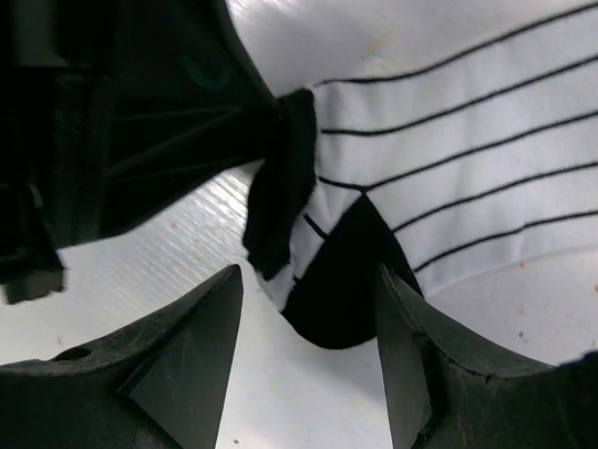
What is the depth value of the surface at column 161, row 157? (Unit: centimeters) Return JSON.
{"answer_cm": 11.2}
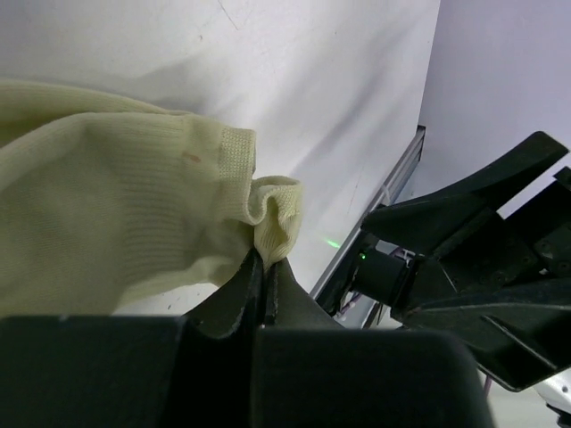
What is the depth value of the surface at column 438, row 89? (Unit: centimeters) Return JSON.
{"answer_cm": 54.6}
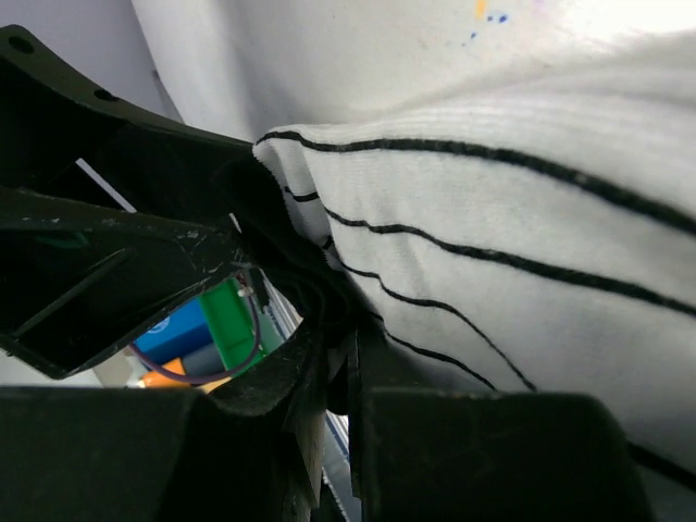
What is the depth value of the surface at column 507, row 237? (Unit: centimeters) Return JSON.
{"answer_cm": 6.4}
